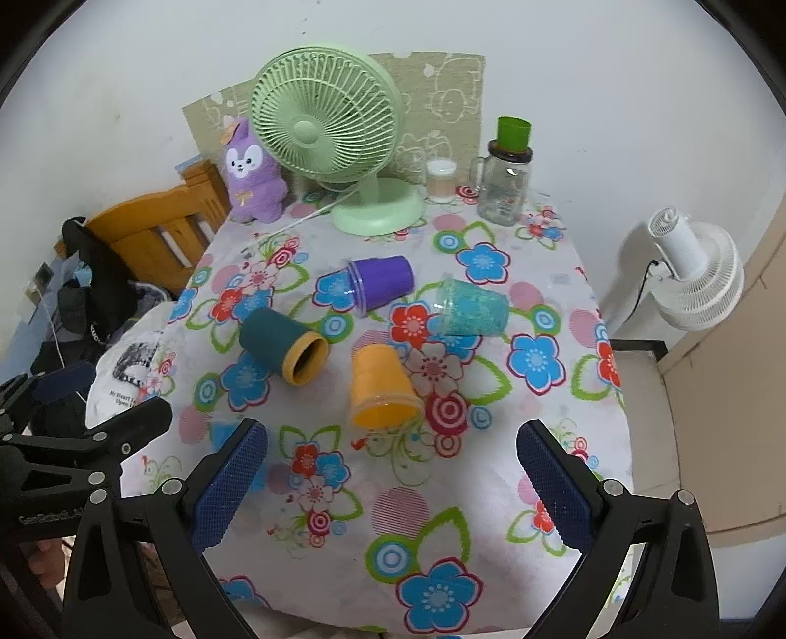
For the purple plush rabbit and the orange cup, whose distance to the camera is larger? Reply in plain English. -> Of the purple plush rabbit and the orange cup, the more distant from the viewpoint is the purple plush rabbit.
The orange cup — real length? Reply in plain English. -> Lengthwise, the orange cup comes in at around 0.090 metres.
I need the width of the orange cup. Reply in plain English. -> Edge to edge, the orange cup spans 0.060 metres.
Camera distance of the green desk fan? Reply in plain English. -> From the viewpoint of this photo, the green desk fan is 0.265 metres away.
